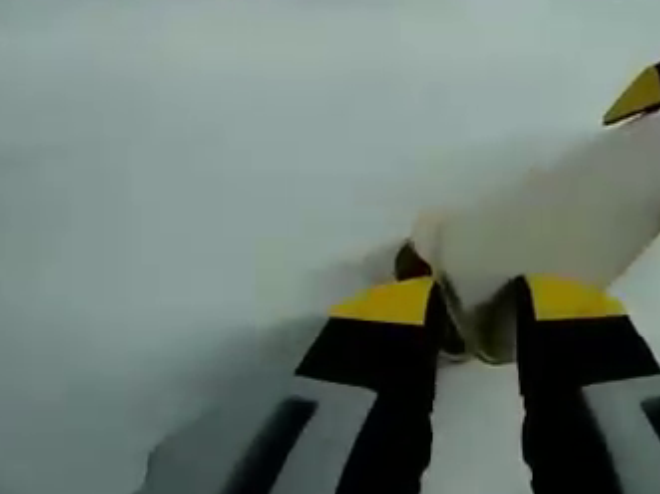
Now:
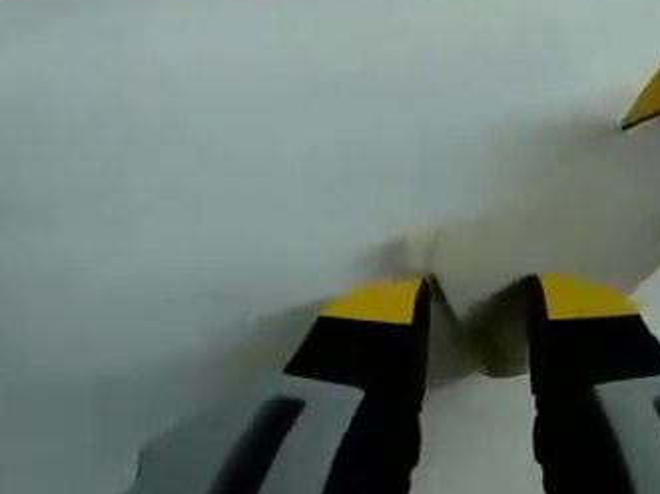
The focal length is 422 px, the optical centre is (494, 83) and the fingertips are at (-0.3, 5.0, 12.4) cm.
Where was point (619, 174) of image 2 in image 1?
[595, 173]
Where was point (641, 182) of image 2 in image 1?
[616, 180]
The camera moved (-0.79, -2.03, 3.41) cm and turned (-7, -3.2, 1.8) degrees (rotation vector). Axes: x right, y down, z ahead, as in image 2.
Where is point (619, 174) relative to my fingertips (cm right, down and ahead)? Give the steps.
Same point in image 1: (595, 173)
Lens distortion: small
With the camera's turn undone = (595, 173) rotated by (7, 3.2, -1.8) degrees = (620, 118)
Parallax in y = 118 − 174 = -56 px
Pixels from centre = 118 − 83 = 35 px
Depth = (focal length × move down − pixels from centre × move ahead) ÷ parallax = (422 × (-2.03) − 35 × 3.41) ÷ (-56) = (-856.66 − 119.35) ÷ (-56) = -976.01 ÷ (-56) = 17.4 cm
Right of the camera ≈ 5.4 cm
Down from the camera ≈ 3.9 cm
Offset = (right, down, depth) − fingertips = (5.4, 3.9, 17.4) − (-0.3, 5.0, 12.4) = (5.7, -1.1, 5.0) cm
Would closing now pinch that exact spot? no
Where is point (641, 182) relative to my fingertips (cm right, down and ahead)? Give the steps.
Same point in image 1: (616, 180)
Lens distortion: small
With the camera's turn undone = (616, 180) rotated by (7, 3.2, -1.8) degrees = (641, 124)
Parallax in y = 124 − 182 = -58 px
Pixels from centre = 124 − 83 = 41 px
Depth = (focal length × move down − pixels from centre × move ahead) ÷ parallax = (422 × (-2.03) − 41 × 3.41) ÷ (-58) = (-856.66 − 139.81) ÷ (-58) = -996.47 ÷ (-58) = 17.2 cm
Right of the camera ≈ 6.4 cm
Down from the camera ≈ 4.3 cm
Offset = (right, down, depth) − fingertips = (6.4, 4.3, 17.2) − (-0.3, 5.0, 12.4) = (6.7, -0.7, 4.8) cm
Would closing now pinch that exact spot? no
